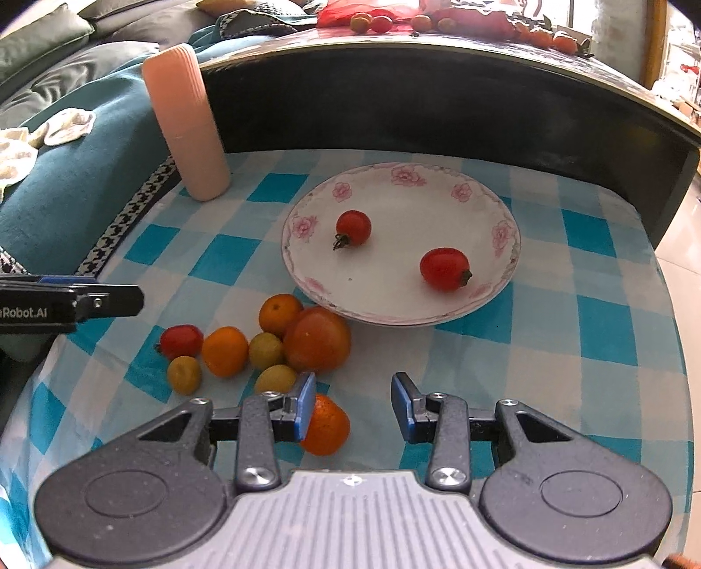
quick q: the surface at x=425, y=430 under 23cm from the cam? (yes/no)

Yes.

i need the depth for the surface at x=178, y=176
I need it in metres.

0.380m.

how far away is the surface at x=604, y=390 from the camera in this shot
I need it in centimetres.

17.0cm.

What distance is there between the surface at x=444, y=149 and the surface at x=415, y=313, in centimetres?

21.9cm.

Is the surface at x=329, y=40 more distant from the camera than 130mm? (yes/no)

Yes.

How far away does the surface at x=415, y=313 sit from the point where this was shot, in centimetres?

21.8cm.

